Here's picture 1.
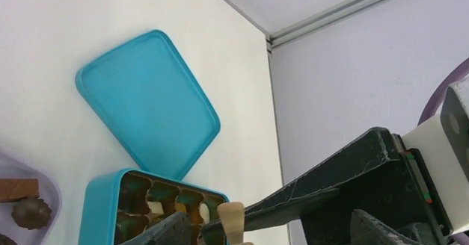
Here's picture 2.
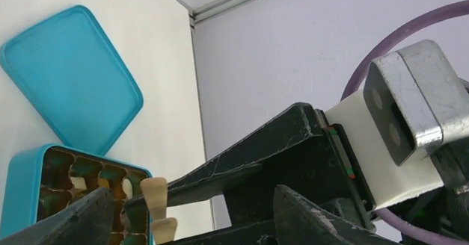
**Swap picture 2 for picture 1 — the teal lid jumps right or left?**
Right

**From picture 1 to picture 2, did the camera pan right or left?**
Right

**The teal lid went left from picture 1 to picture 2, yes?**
Yes

